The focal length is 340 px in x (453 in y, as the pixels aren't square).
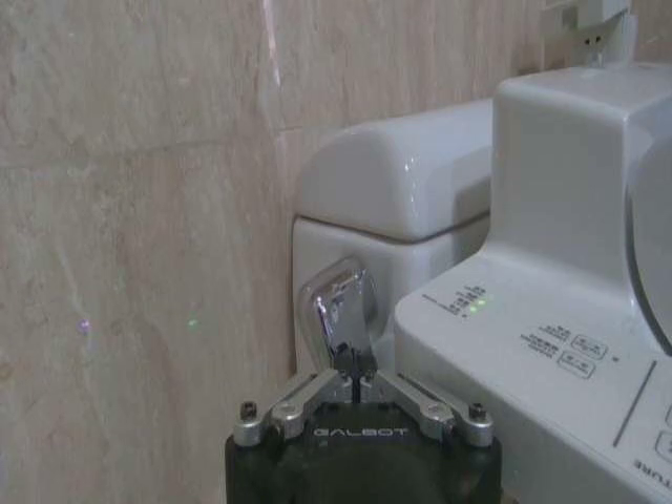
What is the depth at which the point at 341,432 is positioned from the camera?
4.93 inches

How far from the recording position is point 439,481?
0.105 metres

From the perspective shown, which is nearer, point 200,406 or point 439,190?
point 439,190

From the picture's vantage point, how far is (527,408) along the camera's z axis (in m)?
0.127

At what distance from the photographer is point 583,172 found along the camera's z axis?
0.581 ft

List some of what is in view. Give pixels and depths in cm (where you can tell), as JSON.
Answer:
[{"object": "tank", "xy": [394, 201], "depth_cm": 25.3}, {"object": "chrome flush lever", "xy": [342, 316]}]

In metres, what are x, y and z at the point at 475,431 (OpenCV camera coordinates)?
(0.048, 0.046, 0.120)

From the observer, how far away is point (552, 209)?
192mm

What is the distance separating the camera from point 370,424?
131mm

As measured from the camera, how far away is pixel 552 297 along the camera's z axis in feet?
0.596

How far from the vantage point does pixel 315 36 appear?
0.386 meters

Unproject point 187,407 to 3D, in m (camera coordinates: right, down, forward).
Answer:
(-0.153, 0.113, 0.339)

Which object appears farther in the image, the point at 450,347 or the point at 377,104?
the point at 377,104

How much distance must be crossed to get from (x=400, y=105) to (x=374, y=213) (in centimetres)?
27.1

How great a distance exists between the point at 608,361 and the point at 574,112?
98mm

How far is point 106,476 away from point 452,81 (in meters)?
0.598

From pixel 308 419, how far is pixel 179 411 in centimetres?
25.8

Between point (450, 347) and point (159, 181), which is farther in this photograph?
point (159, 181)
